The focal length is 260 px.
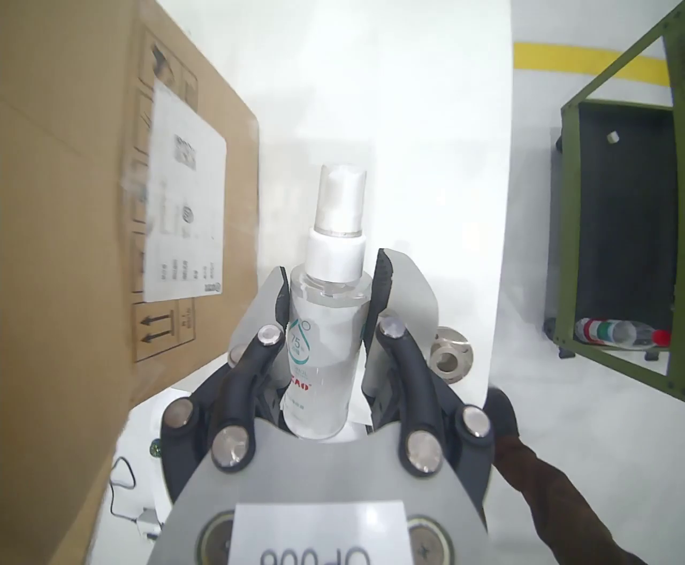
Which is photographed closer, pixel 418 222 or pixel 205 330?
pixel 205 330

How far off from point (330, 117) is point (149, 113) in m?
0.17

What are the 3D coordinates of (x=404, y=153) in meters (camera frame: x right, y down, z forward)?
(0.071, -0.120, 0.246)

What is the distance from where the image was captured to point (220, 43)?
0.27 m

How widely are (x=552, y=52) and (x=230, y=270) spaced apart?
1.23 metres

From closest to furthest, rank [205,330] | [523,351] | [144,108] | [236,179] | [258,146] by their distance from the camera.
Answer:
[144,108] < [205,330] < [236,179] < [258,146] < [523,351]

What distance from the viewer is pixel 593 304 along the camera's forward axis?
65.8 cm

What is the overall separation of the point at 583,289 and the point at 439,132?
2.476 ft

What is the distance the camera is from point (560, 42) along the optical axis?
0.74 metres

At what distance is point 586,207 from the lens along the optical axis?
654 mm

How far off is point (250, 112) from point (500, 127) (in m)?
0.24

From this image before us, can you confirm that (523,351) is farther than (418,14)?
Yes

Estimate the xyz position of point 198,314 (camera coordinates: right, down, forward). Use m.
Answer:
(-0.097, 0.029, 0.185)

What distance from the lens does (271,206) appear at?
273mm

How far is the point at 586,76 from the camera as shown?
0.73 metres

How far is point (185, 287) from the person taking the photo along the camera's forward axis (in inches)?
6.72

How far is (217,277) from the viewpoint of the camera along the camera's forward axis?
0.21 metres
